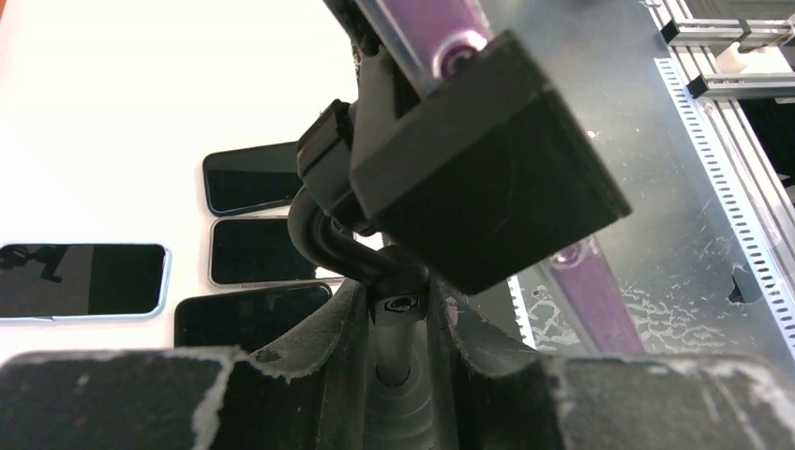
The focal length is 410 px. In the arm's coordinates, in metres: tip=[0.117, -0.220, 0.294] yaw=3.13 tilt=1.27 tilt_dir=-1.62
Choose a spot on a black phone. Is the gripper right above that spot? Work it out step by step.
Black phone: pixel (65, 280)
Spot straight below the gripper: (398, 276)
Offset right in the image ≈ -0.284 m
Offset up in the image ≈ 0.058 m
Image right, in the arm's axes = (cos(yaw), sin(yaw)) = (cos(3.13), sin(3.13)) = (-1.000, 0.012)
Image up, in the arm's axes = (-sin(yaw), cos(yaw)) = (-0.012, -1.000)
Move = offset right * image right + offset up * image up = -0.284 * (-1.000, 0.012) + 0.058 * (-0.012, -1.000) = (0.283, -0.061) m
New position = tip + move = (0.117, -0.220) + (0.283, -0.061) = (0.400, -0.281) m
Length of the move = sqrt(0.283^2 + (-0.061)^2) = 0.289 m
Lined up (within 0.02 m)? 0.289 >= 0.02, so no
